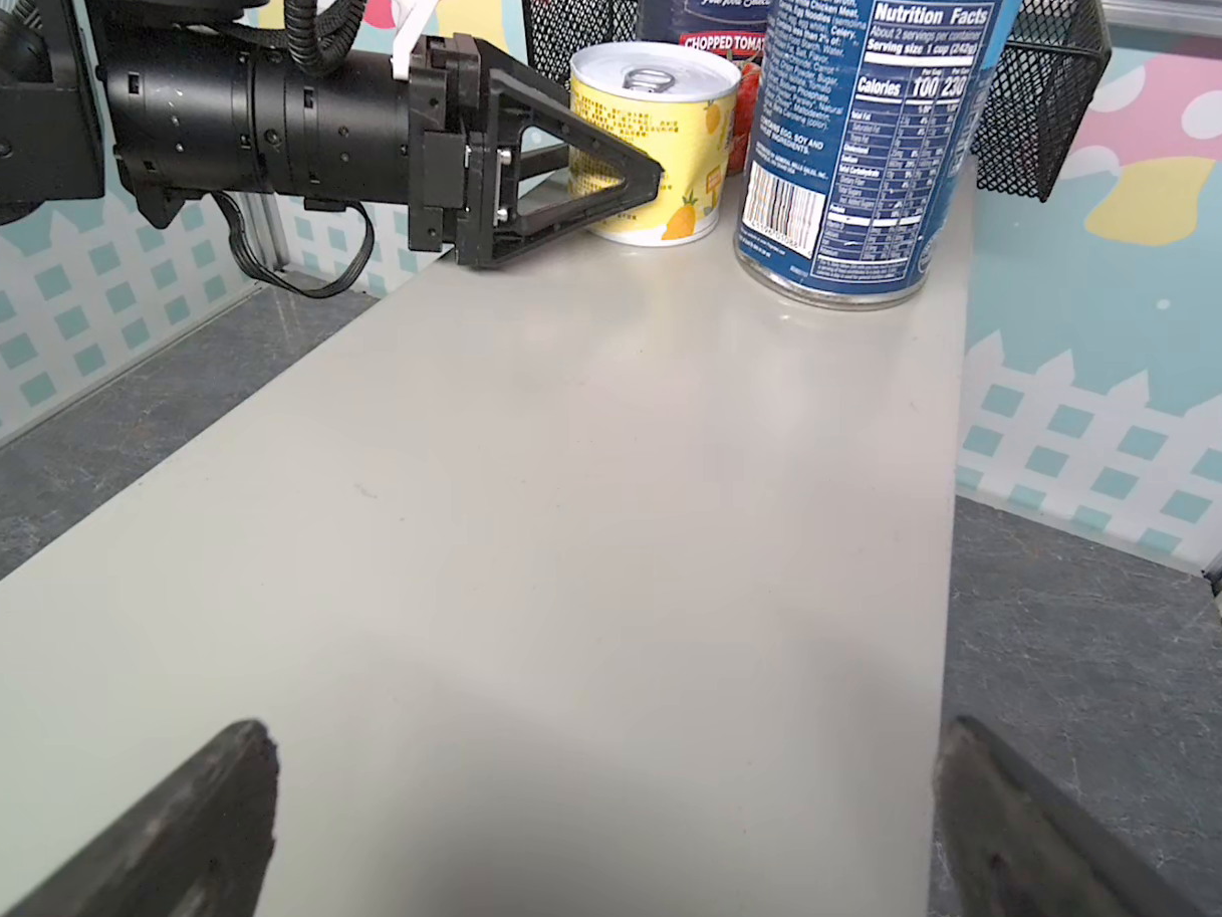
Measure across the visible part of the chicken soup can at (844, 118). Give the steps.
Actual span ~ 7.6 cm
Edge pixels: (758, 106), (973, 137)
Span in the image = sqrt((973 - 758)**2 + (137 - 106)**2) = 217 px
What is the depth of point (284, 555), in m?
0.171
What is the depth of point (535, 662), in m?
0.153
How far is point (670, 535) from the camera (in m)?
0.183
